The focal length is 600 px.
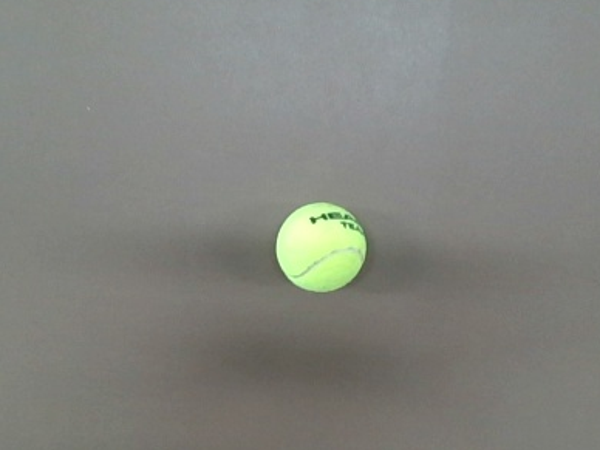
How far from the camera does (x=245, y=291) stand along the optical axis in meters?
0.484

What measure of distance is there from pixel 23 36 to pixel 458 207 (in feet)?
1.173

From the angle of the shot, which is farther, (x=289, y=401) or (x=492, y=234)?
(x=289, y=401)

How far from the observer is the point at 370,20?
0.446m

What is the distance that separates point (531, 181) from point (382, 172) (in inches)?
4.45

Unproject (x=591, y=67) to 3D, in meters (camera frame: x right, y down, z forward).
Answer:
(0.213, -0.115, 0.443)

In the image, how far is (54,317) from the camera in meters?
0.496

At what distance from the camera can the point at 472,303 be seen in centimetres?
47.5

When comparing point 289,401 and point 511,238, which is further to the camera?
point 289,401

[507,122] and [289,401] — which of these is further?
[289,401]

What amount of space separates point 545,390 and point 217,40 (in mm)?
380

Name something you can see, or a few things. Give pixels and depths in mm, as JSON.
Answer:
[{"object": "ball", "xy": [322, 246], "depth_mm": 418}]

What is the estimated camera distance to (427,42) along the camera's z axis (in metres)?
0.447

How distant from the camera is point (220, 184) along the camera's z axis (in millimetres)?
472

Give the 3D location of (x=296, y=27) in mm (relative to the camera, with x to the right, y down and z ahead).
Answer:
(-3, -146, 450)

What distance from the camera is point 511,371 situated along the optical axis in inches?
18.97

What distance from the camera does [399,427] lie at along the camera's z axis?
0.494 m

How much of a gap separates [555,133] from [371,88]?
142 millimetres
